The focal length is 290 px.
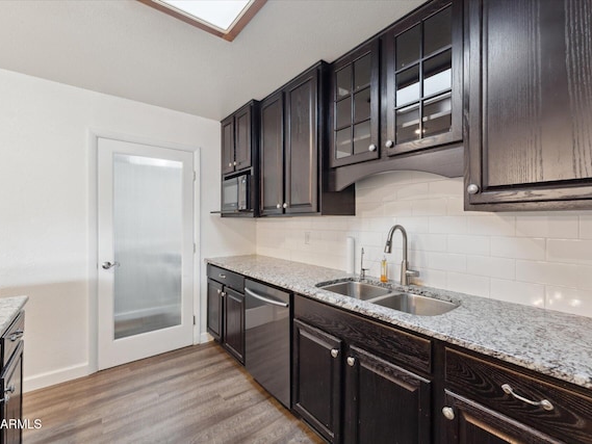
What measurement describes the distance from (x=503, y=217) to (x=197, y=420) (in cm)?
226

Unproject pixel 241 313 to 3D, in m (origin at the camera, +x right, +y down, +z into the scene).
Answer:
(-0.46, 0.78, 2.45)

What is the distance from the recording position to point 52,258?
7.84ft

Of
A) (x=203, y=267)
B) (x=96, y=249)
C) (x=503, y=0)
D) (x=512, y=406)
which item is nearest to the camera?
(x=512, y=406)

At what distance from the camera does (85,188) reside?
2.52m

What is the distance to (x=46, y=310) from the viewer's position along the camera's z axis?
2.36 meters

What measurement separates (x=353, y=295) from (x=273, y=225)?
148cm

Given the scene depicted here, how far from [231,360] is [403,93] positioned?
2.67 metres

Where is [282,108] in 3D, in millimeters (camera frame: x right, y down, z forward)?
(-110, -943, 2377)

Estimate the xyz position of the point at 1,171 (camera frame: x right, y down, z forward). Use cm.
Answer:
(-223, -39, 221)

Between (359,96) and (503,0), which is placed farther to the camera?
(359,96)

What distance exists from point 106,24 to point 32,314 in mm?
2216

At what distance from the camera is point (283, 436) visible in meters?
1.79

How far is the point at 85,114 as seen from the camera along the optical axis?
2532mm

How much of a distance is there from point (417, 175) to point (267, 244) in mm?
1958

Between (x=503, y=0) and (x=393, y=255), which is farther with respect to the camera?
(x=393, y=255)

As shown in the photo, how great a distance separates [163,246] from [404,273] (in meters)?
2.31

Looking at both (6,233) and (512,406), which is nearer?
(512,406)

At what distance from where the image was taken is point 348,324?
1.49 metres

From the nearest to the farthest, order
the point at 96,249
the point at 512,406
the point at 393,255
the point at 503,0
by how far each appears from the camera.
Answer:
the point at 512,406, the point at 503,0, the point at 393,255, the point at 96,249

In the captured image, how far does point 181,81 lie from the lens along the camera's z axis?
2341 mm

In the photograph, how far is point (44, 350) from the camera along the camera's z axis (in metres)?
2.35

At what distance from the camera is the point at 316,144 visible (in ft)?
6.69
